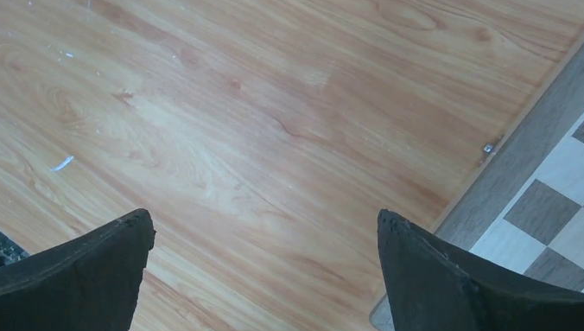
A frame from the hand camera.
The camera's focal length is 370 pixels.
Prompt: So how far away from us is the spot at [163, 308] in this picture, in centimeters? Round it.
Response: 34 cm

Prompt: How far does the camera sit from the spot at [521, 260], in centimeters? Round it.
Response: 24 cm

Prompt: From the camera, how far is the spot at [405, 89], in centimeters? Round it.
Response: 27 cm

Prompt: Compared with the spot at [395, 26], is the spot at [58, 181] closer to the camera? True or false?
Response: false

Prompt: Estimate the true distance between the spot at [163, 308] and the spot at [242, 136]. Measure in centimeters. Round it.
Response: 18 cm

